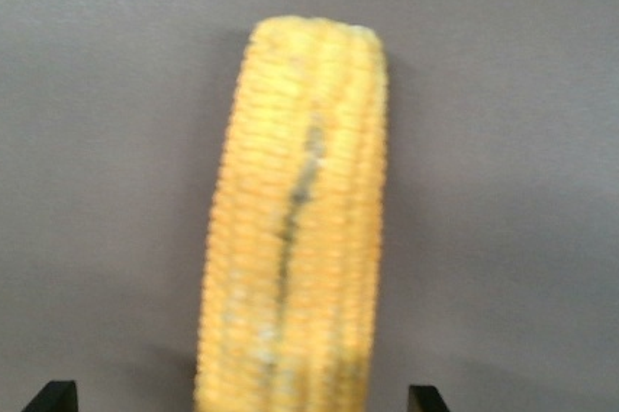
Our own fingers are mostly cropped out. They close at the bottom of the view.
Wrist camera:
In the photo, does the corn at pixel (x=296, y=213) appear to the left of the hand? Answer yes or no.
no
